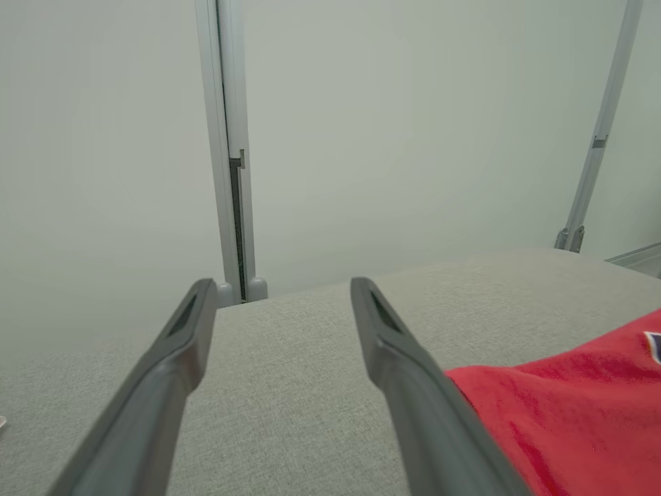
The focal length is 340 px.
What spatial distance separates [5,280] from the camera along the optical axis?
497mm

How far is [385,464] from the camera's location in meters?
0.197

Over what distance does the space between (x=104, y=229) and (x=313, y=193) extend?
1.315 feet

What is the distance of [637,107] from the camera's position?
105.1cm

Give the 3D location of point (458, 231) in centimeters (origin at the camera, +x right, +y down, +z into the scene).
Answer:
(34.0, -4.2, 94.4)

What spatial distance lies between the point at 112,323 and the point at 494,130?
963 mm

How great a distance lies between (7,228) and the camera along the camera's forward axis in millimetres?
479

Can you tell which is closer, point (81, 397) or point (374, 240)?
point (81, 397)

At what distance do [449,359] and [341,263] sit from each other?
524 mm

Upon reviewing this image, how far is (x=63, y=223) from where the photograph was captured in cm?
51.5

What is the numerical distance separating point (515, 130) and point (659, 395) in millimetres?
830

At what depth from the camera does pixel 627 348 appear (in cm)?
23.1

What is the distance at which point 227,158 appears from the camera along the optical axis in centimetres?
61.6

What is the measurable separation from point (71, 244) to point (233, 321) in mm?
394

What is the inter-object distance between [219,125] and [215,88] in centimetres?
6.0

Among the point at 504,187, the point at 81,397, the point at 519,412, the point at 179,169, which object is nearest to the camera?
the point at 519,412

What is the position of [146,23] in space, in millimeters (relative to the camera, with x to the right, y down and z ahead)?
(-277, -342, 488)

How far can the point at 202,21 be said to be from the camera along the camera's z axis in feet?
1.720

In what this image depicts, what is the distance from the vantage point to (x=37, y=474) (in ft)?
0.563

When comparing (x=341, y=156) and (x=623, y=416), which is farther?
(x=341, y=156)

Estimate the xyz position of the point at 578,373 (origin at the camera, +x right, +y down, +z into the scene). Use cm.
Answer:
(16.0, 8.1, 22.8)

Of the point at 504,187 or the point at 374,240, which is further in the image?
the point at 504,187

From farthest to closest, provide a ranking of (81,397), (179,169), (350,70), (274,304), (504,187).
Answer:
1. (504,187)
2. (350,70)
3. (179,169)
4. (274,304)
5. (81,397)
